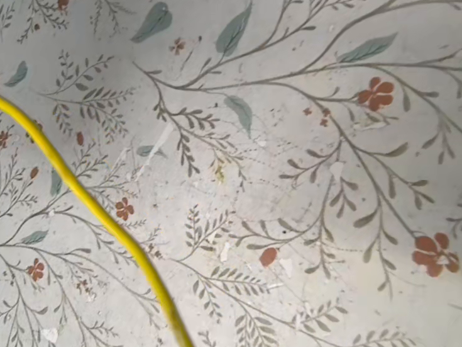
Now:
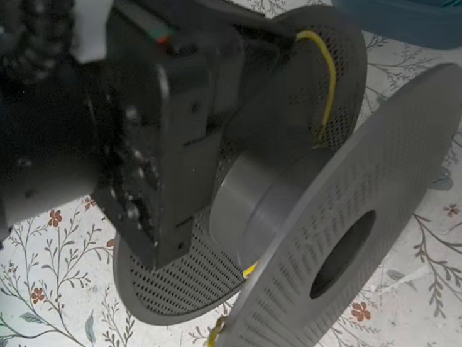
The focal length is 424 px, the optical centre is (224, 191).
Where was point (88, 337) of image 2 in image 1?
out of view
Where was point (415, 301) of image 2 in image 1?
[169, 169]
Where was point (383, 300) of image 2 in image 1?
[140, 185]
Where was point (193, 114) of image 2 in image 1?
moved
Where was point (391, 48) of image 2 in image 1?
out of view
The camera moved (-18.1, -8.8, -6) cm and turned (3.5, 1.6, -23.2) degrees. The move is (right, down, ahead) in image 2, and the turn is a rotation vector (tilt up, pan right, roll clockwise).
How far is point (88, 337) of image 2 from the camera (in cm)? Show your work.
Same point in image 1: out of view, so can't triangulate
Depth by eye ≈ 40.7 cm
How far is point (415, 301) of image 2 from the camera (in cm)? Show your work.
Same point in image 1: (169, 169)
Lens distortion: small, but non-square pixels can throw off triangulation
Depth by eye ≈ 31.9 cm
